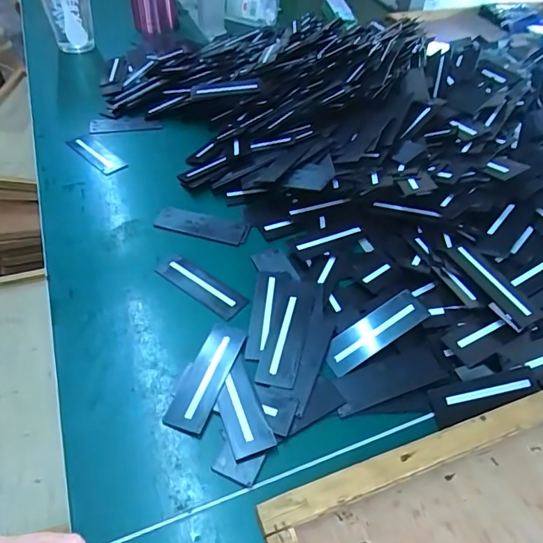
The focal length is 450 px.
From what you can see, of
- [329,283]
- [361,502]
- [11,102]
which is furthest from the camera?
[11,102]

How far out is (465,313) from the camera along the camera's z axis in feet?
1.231

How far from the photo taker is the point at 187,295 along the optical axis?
0.405 meters

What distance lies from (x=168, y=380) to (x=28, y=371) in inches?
20.77

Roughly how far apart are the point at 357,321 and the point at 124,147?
376 mm

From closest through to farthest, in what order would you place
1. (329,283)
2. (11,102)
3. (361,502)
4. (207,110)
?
(361,502) → (329,283) → (207,110) → (11,102)

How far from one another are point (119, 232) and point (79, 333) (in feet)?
0.421

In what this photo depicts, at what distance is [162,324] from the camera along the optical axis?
383 mm

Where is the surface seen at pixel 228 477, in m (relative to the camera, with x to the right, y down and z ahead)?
(-0.029, 0.137, 0.300)

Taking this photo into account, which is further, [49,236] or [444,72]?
[444,72]

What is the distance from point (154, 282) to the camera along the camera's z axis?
414 millimetres

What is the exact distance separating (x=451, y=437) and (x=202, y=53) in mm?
640

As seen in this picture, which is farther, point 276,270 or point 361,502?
point 276,270

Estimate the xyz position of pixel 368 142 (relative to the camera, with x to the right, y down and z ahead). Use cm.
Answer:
(10.2, -13.5, 47.3)

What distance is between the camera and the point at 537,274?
393 millimetres

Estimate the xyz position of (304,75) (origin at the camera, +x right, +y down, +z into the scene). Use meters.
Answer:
(0.043, -0.252, 0.577)

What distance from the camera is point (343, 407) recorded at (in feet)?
1.103

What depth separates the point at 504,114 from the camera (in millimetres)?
475

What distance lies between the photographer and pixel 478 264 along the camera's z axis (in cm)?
40.7

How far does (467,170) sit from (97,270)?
36.8cm

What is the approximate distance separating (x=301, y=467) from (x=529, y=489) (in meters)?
0.154

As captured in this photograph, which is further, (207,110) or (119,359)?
(207,110)

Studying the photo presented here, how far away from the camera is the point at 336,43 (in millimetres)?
626
